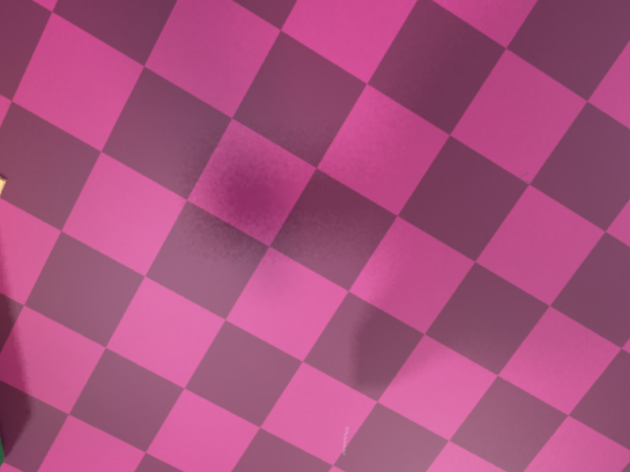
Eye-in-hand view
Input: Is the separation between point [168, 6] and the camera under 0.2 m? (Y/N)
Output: Y.
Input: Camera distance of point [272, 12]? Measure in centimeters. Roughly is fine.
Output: Depth: 14 cm.
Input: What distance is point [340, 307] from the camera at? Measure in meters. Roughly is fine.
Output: Roughly 0.15 m.
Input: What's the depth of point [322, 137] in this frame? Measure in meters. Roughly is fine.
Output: Depth: 0.14 m.
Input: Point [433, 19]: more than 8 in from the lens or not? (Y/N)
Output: N.
